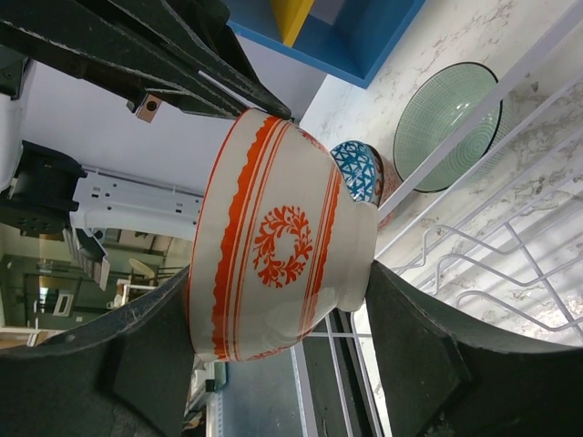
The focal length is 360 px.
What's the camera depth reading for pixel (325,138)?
~61.0 centimetres

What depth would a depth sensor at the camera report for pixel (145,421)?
~8.1 centimetres

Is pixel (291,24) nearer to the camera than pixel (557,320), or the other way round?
pixel (557,320)

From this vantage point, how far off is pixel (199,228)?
~11.2 centimetres

